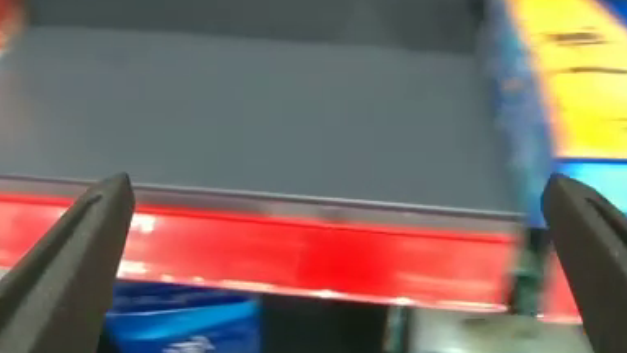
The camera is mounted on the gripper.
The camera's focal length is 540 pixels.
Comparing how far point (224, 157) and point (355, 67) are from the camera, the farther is point (355, 67).
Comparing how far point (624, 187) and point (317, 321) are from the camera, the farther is point (317, 321).
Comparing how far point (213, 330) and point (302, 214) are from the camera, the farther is point (213, 330).
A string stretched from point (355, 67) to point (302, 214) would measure 11.7 cm.
